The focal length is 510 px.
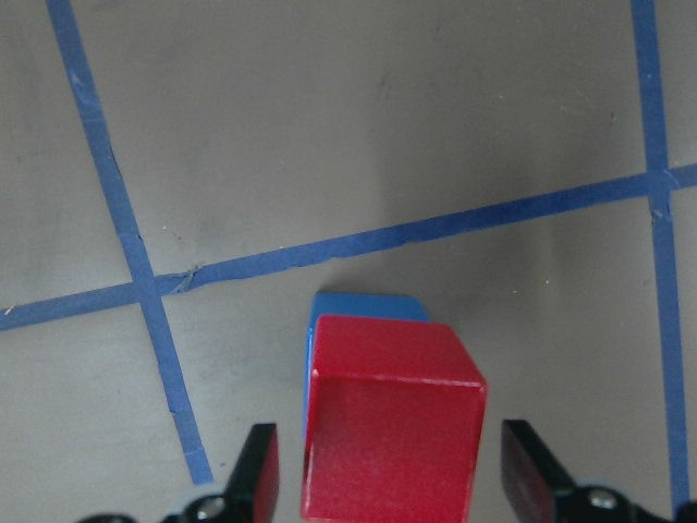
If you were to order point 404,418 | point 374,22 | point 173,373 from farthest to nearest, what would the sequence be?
1. point 173,373
2. point 374,22
3. point 404,418

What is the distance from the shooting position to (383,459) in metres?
0.14

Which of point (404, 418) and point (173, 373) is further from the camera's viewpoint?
point (173, 373)

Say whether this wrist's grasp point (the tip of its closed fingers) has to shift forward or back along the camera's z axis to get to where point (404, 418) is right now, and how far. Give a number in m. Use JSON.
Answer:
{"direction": "back", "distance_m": 0.018}

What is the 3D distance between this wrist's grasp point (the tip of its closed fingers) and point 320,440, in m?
0.03

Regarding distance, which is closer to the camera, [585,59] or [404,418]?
[404,418]

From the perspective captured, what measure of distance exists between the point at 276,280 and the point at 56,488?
155 millimetres

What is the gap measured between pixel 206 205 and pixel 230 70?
58 millimetres

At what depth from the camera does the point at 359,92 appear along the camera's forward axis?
0.21m

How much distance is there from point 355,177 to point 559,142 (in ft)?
0.30

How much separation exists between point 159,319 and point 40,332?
5.5 centimetres

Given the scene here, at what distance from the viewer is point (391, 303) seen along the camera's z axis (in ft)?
0.73

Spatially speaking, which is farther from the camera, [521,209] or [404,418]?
[521,209]

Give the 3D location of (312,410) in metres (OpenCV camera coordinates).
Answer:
(-0.011, 0.041, 0.140)

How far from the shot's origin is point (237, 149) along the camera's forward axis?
219mm

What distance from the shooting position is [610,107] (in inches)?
8.60

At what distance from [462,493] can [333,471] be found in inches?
1.50

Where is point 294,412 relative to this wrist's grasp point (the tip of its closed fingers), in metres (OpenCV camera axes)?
(-0.039, 0.015, 0.085)

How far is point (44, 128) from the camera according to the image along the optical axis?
21.5 centimetres

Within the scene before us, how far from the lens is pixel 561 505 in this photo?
10.9cm

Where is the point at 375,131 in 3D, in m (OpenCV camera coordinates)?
(0.010, -0.056, 0.218)

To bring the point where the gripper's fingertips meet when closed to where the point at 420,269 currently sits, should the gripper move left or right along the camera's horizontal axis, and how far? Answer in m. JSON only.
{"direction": "right", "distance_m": 0.020}

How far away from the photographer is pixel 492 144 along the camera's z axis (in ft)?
0.72

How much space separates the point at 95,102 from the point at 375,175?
4.82 inches

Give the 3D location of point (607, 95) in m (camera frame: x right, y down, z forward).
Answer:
(0.110, -0.071, 0.217)

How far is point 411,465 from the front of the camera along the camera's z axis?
145 millimetres

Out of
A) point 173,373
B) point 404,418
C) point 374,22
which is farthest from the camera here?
point 173,373
